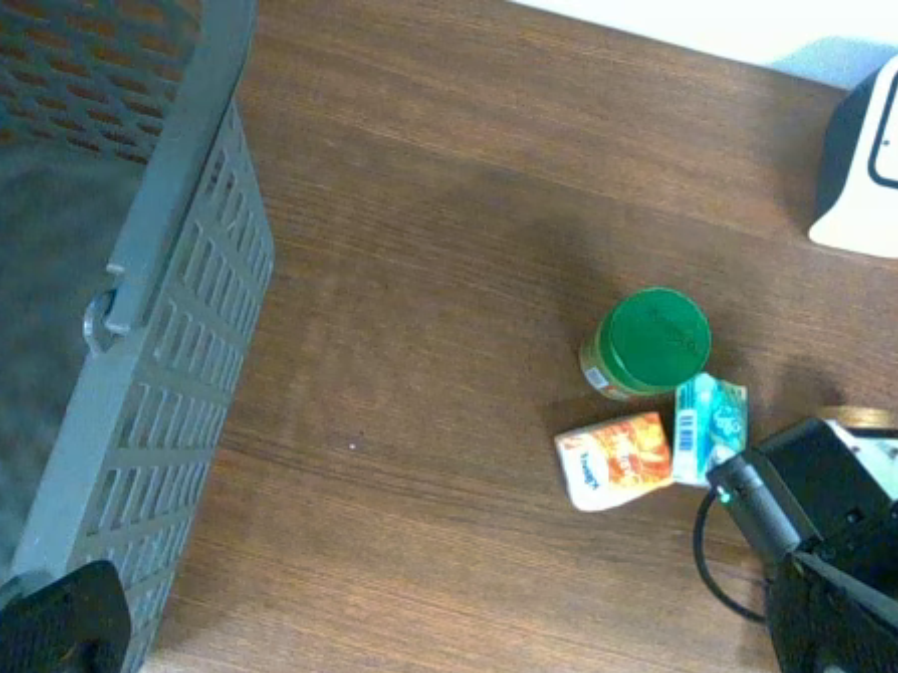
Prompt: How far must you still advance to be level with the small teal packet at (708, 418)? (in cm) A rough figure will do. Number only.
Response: 32

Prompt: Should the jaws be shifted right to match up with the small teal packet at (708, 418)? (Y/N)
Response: Y

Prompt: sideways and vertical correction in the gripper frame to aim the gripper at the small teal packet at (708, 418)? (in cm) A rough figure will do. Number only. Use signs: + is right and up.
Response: [18, -16]

